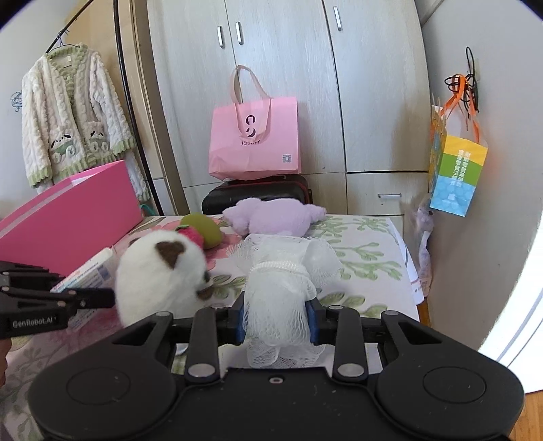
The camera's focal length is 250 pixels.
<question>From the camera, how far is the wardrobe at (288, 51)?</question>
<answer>Approximately 0.700m</answer>
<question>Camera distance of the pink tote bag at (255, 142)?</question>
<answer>Approximately 0.785m</answer>
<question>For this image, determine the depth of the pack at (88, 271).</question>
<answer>Approximately 0.174m</answer>
